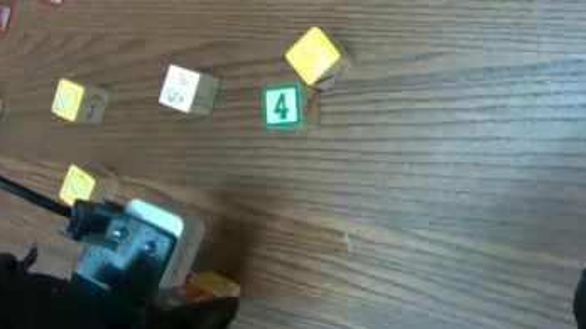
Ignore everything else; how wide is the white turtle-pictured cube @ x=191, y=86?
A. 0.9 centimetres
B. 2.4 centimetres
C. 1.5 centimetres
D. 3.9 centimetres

D.

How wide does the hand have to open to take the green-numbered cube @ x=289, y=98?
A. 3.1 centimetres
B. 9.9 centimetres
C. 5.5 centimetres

A.

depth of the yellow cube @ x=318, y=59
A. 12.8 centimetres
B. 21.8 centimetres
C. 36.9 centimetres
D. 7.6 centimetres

C.

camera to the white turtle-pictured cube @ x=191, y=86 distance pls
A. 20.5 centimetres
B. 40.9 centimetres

B.

